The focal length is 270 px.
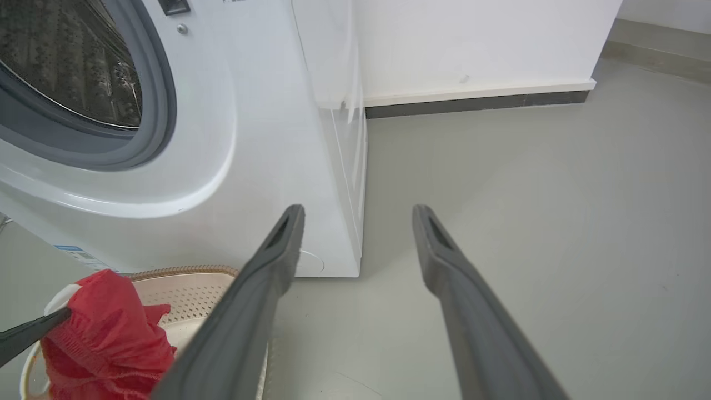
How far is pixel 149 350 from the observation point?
0.340m

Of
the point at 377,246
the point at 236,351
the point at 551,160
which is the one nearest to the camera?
the point at 236,351

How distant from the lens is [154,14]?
22.3 centimetres

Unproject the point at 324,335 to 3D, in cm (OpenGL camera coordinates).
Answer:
(-5.1, -25.0, -48.6)

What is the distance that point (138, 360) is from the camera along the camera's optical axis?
328 mm

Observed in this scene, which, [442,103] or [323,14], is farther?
[442,103]

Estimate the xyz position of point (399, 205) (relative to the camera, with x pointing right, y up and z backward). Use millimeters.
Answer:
(112, -23, -667)

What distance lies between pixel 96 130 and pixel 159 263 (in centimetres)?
27.0

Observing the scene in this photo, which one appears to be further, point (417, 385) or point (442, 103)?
point (442, 103)

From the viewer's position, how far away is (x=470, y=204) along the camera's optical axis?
2.085 ft

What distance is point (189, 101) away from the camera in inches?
11.16

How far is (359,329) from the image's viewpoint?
48.5cm

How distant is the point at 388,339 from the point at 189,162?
0.413 m

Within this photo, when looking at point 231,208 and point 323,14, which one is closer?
point 323,14

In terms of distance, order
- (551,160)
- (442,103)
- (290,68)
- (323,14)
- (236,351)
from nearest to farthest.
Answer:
(236,351)
(290,68)
(323,14)
(551,160)
(442,103)

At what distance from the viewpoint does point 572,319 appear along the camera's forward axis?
443 mm

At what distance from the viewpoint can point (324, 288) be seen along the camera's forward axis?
0.546 meters

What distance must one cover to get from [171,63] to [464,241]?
56.1cm

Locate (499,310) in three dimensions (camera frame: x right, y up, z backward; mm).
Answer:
(37, -29, -68)

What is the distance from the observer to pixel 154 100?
28.0 cm

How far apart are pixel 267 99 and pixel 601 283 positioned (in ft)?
2.036

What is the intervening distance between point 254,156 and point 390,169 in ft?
1.645

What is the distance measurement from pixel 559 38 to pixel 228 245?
3.147 feet
